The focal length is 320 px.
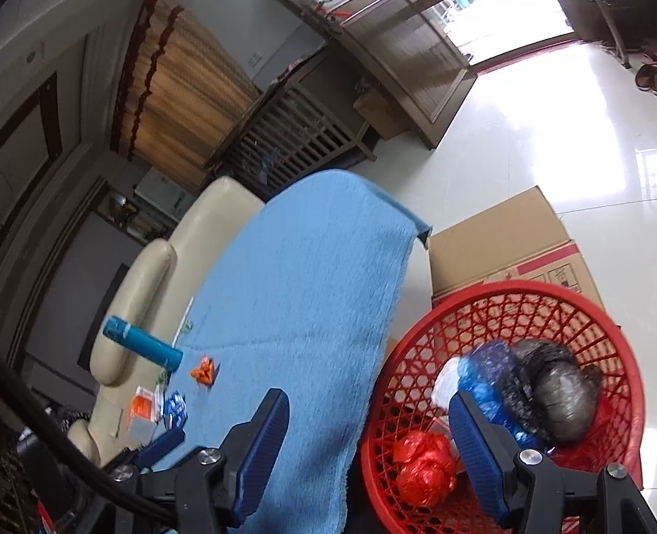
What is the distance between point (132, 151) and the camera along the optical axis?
4.020 metres

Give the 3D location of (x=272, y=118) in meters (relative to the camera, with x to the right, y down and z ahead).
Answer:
(-0.434, -1.102, 2.134)

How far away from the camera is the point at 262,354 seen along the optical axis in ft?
1.301

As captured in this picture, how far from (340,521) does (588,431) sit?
0.726 ft

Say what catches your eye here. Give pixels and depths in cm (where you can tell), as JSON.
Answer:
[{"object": "red bag", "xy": [424, 467], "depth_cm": 20.9}, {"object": "cardboard box", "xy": [504, 251], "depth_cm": 41.3}, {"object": "red mesh basket", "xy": [617, 359]}, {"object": "blue bag", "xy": [484, 385], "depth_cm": 23.2}, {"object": "grey-black bag", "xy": [561, 395], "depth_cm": 16.3}]

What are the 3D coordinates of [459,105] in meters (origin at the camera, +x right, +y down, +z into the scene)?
(0.810, -1.093, 1.749)

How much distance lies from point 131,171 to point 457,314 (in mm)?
5527

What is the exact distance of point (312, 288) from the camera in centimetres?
39.3

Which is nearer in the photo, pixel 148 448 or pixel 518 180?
pixel 148 448

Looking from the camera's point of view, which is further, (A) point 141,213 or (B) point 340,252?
(A) point 141,213

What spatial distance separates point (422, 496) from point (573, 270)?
0.329m

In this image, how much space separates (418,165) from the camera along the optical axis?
167.6 centimetres

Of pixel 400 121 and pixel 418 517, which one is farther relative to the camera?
pixel 400 121

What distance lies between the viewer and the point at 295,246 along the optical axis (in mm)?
518

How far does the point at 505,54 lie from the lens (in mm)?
1668

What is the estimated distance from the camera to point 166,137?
359.0cm

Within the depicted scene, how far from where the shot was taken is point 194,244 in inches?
41.74

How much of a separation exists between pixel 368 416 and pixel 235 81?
324.4cm
